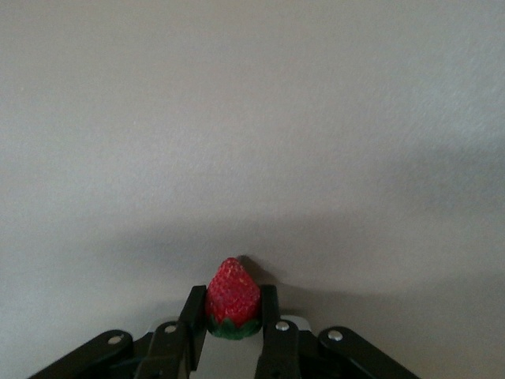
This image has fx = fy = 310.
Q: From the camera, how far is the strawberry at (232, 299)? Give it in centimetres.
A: 14.3 centimetres
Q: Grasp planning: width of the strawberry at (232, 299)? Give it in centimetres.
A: 2.6 centimetres
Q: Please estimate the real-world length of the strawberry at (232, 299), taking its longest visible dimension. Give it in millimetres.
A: 38 millimetres
